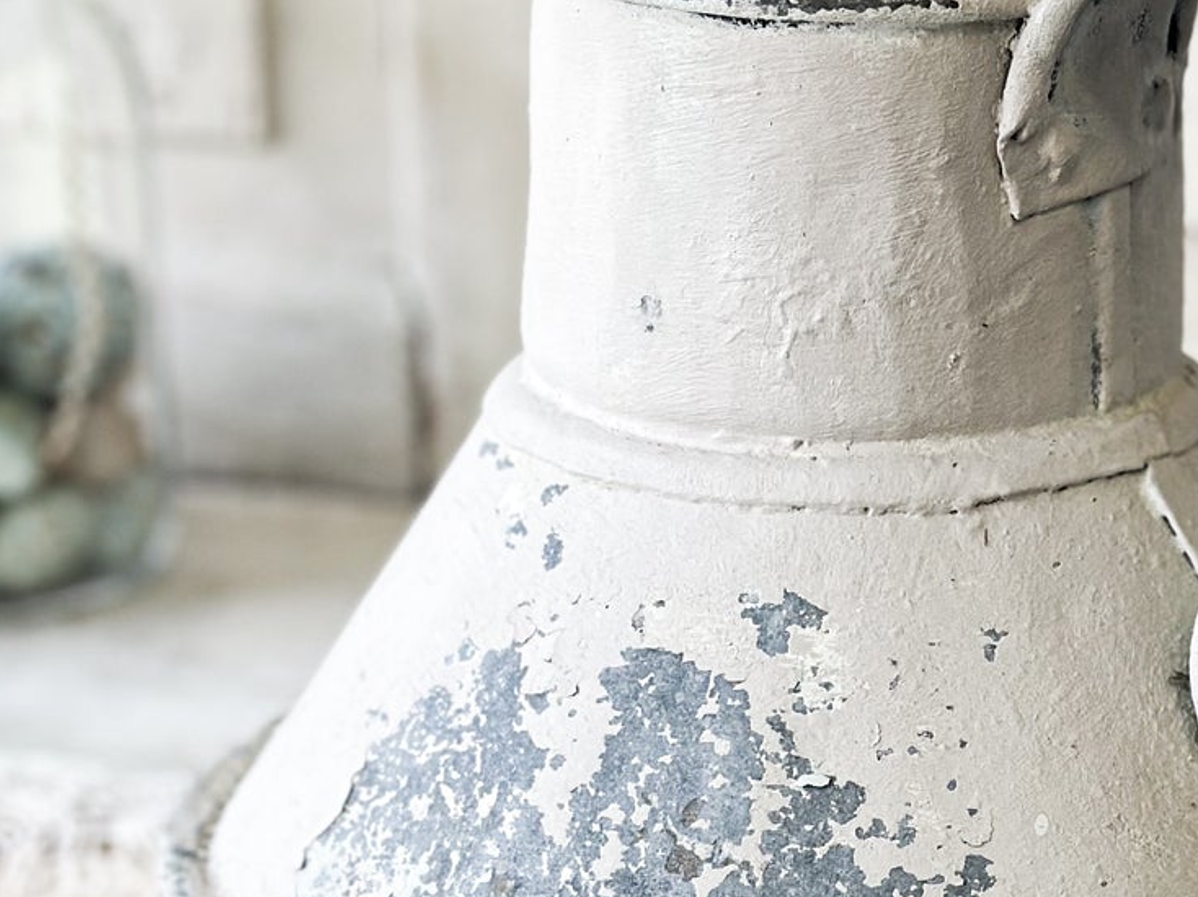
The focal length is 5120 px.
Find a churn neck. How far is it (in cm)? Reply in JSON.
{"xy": [816, 224], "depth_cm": 72.2}
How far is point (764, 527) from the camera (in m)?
0.732
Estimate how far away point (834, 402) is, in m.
0.731
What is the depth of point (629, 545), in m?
0.737
